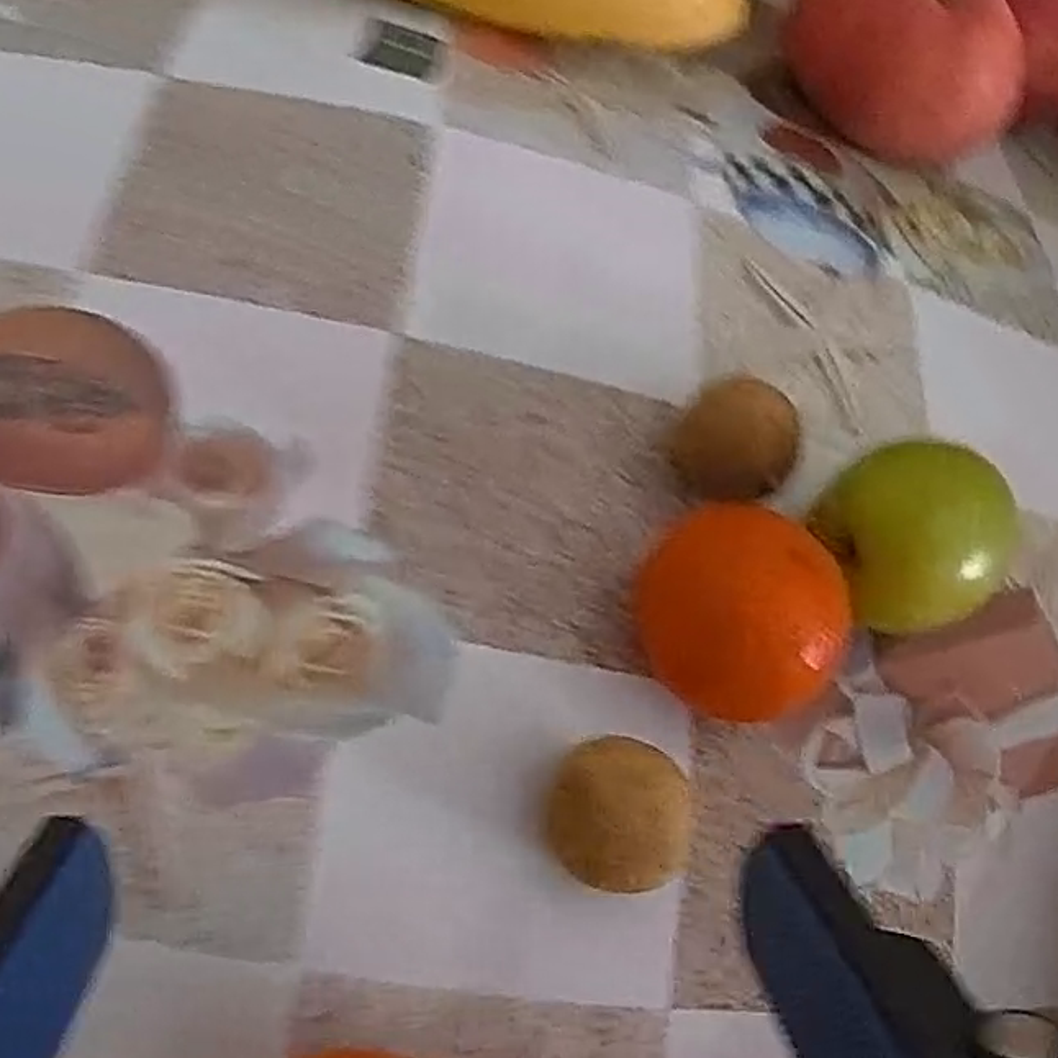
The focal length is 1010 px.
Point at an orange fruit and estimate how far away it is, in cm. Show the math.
Position in the image: (741, 596)
Opposite edges: (673, 691), (810, 536)
Size in pixels = √((810 - 673)² + (691 - 536)²) = 207 px
True size ≈ 3.6 cm
Depth = focal length · true size / size in pixels = 1010 · 3.6 / 207 = 17.6 cm
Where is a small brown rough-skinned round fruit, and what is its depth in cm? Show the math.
Position in the image: (623, 796)
Opposite edges: (610, 891), (626, 738)
Size in pixels = √((626 - 610)² + (891 - 738)²) = 154 px
True size ≈ 2.6 cm
Depth = focal length · true size / size in pixels = 1010 · 2.6 / 154 = 17.1 cm
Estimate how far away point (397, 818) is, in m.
0.165
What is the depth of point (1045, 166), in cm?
29.6
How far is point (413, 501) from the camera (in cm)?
18.7
